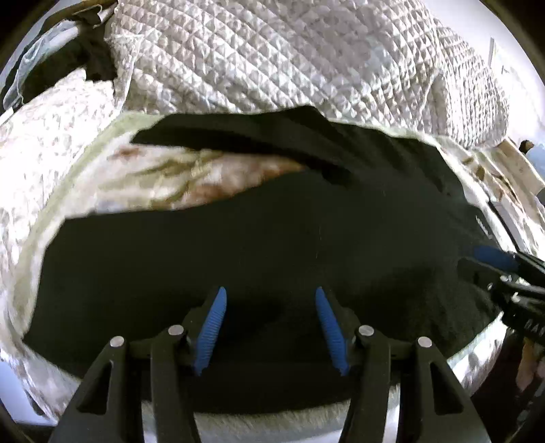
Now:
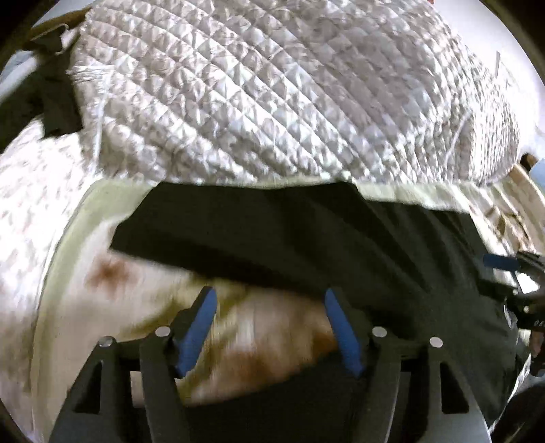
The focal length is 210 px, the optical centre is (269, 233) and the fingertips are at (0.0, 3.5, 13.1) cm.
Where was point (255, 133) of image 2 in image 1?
[244, 79]
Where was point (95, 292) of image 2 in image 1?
[113, 161]
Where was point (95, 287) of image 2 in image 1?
[114, 159]
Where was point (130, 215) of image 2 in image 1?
[148, 128]
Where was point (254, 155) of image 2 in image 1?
[243, 95]
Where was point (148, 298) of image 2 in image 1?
[152, 159]
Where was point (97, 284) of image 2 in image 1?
[116, 158]
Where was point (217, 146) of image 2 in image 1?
[216, 89]
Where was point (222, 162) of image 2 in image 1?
[220, 100]
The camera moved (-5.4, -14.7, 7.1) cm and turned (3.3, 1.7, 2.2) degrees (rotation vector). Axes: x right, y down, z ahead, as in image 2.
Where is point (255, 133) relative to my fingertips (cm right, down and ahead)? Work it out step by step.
Match in image 1: (244, 79)
Lens distortion: too large to triangulate
Depth ≈ 30.5 cm
Right of the camera ≈ -2.2 cm
Down from the camera ≈ -15.9 cm
Offset = (right, down, depth) - fingertips = (-2.2, -15.9, 30.5) - (0.0, 3.5, 13.1) = (-2.2, -19.4, 17.4) cm
Between the fingers? no
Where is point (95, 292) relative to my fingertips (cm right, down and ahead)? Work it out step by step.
Match in image 1: (113, 161)
Lens distortion: too large to triangulate
Depth ≈ 16.1 cm
Right of the camera ≈ -18.7 cm
Down from the camera ≈ 6.4 cm
Offset = (right, down, depth) - fingertips = (-18.7, 6.4, 16.1) - (0.0, 3.5, 13.1) = (-18.7, 2.9, 3.0) cm
Between the fingers? no
